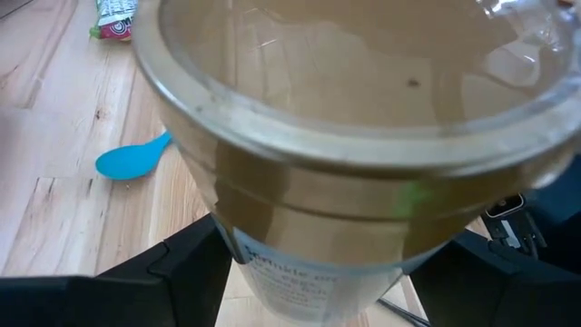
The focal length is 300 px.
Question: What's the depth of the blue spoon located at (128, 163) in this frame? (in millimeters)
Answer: That's 252 millimeters.

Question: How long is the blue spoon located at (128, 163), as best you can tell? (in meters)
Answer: That's around 0.056 meters.

